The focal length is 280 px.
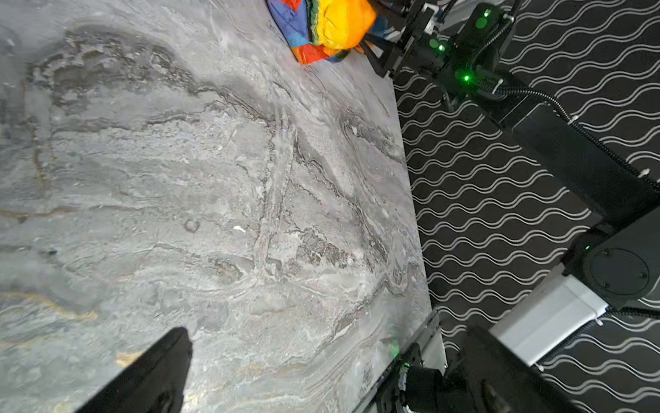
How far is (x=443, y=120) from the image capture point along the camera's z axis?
0.783 meters

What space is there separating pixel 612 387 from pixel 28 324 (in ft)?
2.945

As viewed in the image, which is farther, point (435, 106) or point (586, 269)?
point (435, 106)

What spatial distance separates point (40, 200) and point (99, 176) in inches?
1.31

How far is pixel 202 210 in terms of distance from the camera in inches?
10.21

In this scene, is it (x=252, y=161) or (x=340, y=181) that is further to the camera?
(x=340, y=181)

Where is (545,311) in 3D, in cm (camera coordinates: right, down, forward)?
(28.1, 12.6, 38.7)

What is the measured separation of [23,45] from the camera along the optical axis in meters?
0.168

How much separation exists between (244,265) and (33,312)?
0.149m

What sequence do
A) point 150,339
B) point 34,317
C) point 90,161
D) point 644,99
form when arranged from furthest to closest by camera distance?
point 644,99 → point 150,339 → point 90,161 → point 34,317

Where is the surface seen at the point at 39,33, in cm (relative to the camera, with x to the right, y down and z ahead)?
(-19.0, -10.5, 17.5)

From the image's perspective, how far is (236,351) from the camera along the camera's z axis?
0.898 feet

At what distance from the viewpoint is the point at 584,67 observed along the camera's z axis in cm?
60.8

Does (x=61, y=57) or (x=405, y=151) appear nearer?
(x=61, y=57)

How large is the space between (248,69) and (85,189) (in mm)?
210

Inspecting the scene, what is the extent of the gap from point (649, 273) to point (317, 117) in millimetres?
440

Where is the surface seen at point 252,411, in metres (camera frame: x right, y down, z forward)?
(-0.071, 0.174, 0.281)

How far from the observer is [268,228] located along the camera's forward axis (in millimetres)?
324

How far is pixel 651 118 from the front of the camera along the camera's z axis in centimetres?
55.1

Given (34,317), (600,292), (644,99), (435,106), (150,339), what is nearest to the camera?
(34,317)

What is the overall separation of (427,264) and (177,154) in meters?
0.726

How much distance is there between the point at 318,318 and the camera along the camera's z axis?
380mm

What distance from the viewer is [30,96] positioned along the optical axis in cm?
17.0
